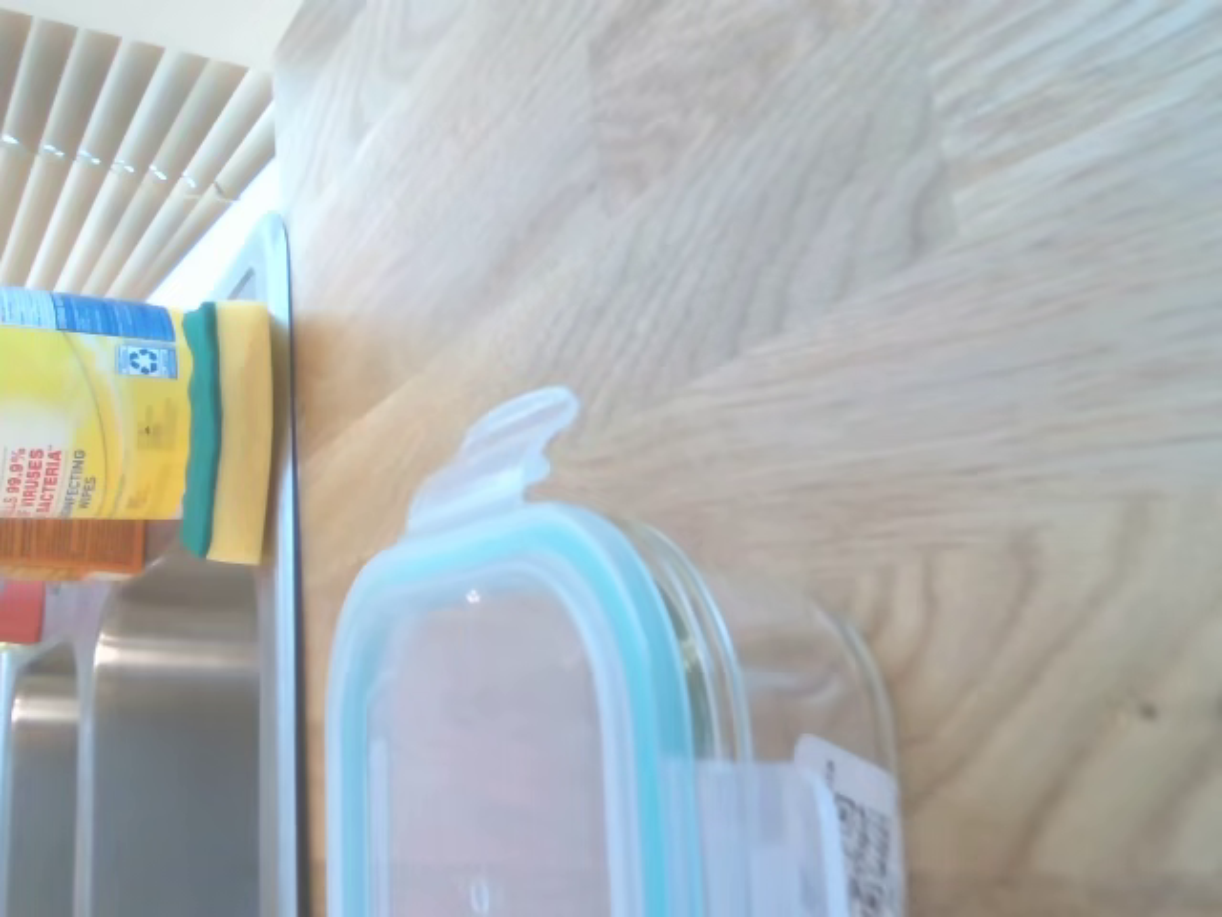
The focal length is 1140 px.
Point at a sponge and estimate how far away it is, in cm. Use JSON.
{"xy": [226, 335], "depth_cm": 45.8}
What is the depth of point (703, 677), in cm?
16.2
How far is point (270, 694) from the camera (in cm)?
45.6
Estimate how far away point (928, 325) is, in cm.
20.1
